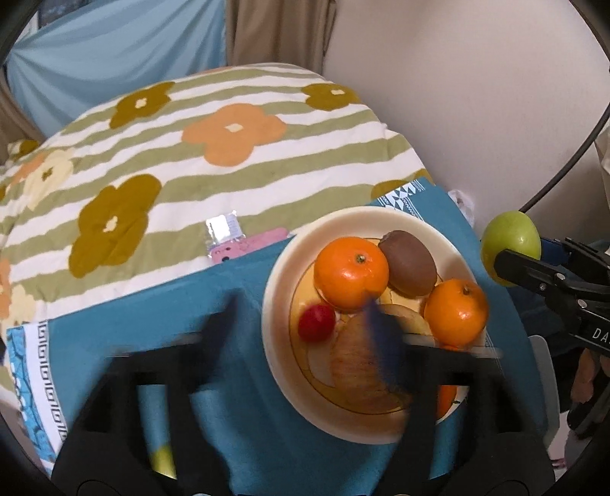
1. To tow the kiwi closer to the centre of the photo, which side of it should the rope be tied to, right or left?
Left
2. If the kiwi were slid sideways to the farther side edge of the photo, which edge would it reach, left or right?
Left
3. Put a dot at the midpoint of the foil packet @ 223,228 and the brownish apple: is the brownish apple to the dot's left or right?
Right
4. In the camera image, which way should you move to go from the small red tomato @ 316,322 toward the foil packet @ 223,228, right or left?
Left
